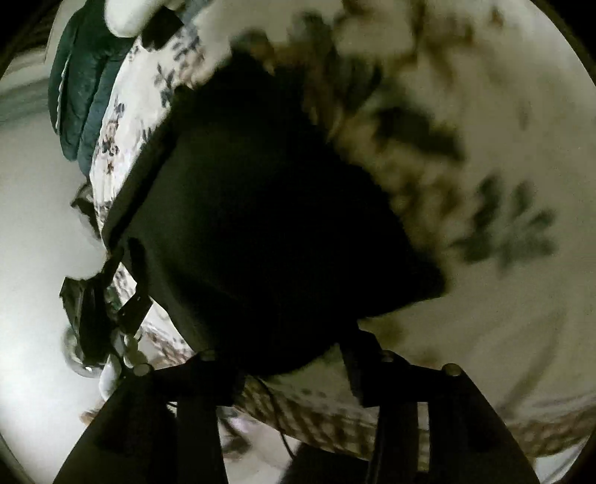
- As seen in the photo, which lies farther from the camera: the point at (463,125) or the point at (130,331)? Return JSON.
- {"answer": "point at (130,331)"}
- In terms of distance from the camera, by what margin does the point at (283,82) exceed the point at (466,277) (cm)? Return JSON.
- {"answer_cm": 2.2}
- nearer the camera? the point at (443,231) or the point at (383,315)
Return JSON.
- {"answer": "point at (443,231)"}
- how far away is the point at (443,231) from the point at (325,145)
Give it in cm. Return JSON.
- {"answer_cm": 8.7}
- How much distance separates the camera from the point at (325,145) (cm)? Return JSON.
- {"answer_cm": 13.0}
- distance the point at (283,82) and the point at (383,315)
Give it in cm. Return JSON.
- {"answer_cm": 17.9}
